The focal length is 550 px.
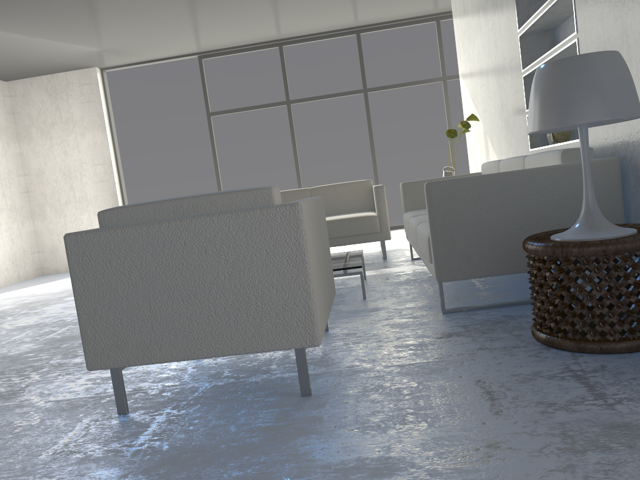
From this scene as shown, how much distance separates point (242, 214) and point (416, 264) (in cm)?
251

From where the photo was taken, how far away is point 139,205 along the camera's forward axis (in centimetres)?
174

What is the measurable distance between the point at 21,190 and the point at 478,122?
5606 mm

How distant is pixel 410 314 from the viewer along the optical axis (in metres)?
2.54

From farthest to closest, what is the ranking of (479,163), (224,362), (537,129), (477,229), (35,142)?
(35,142)
(479,163)
(477,229)
(224,362)
(537,129)

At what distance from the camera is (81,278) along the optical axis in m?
1.71

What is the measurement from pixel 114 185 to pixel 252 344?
19.5ft

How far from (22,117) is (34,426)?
6356 mm

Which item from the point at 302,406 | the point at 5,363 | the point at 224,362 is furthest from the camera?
the point at 5,363

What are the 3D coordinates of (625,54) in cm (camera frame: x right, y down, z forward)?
(121, -73, 219)

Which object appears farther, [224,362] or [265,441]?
[224,362]

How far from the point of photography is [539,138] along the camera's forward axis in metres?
3.58

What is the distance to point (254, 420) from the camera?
1571 millimetres

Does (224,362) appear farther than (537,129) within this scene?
Yes

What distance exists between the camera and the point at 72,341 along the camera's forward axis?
295cm

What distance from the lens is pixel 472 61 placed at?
5004 mm

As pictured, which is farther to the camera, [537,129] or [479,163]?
[479,163]

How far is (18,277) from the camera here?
22.2 ft

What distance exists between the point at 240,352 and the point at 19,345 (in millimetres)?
1973

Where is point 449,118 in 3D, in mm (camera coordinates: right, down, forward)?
(1577, -1478, 6740)

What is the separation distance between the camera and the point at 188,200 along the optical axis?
1721mm

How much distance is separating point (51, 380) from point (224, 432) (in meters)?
1.11

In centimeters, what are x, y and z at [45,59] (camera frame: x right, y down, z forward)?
(-310, -205, 628)
